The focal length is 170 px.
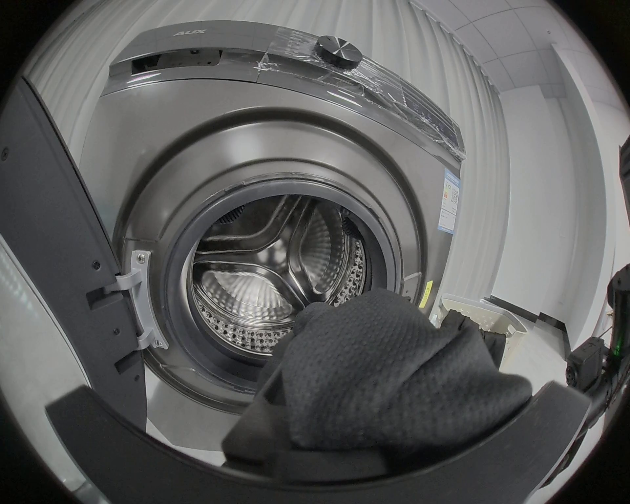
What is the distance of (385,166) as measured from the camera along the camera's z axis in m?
0.198

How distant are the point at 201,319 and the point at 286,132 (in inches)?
11.27

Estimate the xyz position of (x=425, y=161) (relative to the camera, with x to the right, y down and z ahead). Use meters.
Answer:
(0.167, -0.136, 0.211)

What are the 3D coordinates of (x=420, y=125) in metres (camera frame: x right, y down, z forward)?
(0.156, -0.185, 0.189)

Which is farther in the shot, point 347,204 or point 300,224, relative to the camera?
point 300,224

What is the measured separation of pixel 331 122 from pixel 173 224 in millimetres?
200

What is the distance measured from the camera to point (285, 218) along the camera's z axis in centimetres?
45.9

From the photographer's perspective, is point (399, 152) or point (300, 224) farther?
point (300, 224)

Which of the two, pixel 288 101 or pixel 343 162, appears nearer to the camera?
pixel 288 101

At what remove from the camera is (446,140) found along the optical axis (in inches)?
8.21

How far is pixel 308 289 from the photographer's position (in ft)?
1.769

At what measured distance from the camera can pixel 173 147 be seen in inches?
4.67

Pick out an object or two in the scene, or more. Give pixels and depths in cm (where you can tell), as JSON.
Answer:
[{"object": "drum", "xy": [276, 276], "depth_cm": 48.6}, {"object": "garment", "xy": [388, 374]}]

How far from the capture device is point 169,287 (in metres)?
0.149

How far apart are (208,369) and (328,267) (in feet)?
1.448

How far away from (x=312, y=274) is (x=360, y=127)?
436 millimetres

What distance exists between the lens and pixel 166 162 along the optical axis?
12.2 cm

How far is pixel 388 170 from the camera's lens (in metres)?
0.200
